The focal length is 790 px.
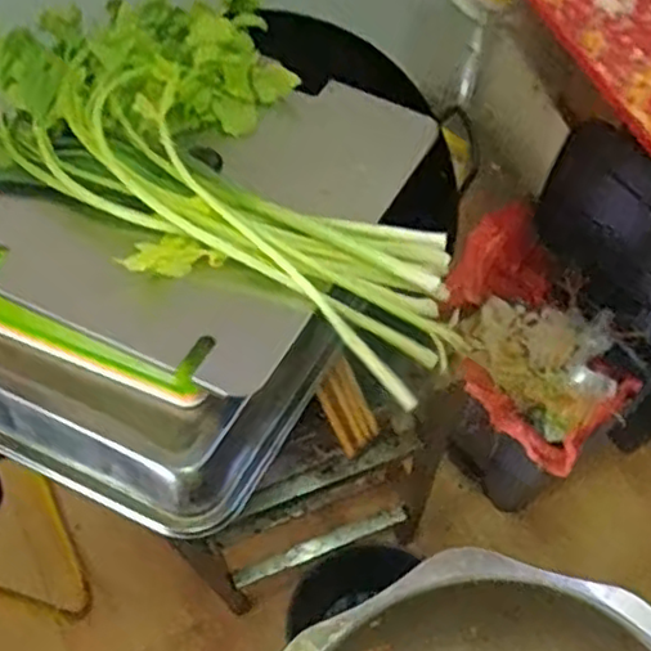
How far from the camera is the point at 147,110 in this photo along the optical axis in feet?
2.098

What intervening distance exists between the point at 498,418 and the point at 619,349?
20.8cm

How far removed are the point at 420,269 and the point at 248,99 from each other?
0.227 meters

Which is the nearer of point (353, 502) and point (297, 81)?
point (297, 81)

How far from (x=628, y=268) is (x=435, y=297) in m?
0.600

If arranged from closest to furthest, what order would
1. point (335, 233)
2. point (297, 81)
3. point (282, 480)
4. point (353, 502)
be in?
point (335, 233), point (297, 81), point (282, 480), point (353, 502)

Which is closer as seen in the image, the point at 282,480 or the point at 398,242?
the point at 398,242

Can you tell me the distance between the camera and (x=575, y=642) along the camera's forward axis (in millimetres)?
618

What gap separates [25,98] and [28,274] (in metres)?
0.135

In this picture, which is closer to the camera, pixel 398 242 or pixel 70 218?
pixel 398 242

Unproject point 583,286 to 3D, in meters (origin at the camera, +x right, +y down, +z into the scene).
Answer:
(0.364, -0.050, 1.108)

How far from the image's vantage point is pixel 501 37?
4.523ft

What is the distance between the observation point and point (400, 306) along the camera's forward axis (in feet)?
1.929

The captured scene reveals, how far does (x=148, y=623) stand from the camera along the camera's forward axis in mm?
1323

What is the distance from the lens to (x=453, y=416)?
1174mm

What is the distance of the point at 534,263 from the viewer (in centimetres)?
115.4

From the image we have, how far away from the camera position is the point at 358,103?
0.711 m

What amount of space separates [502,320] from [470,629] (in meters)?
0.607

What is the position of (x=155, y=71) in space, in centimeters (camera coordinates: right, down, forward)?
(-12.8, -18.9, 66.4)

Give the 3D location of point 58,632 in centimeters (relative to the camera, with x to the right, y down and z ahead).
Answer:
(-43.7, 50.8, 127.2)

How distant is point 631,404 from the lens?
3.623 ft

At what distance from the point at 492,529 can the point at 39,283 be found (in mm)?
980

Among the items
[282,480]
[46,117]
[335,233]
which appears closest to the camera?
[335,233]
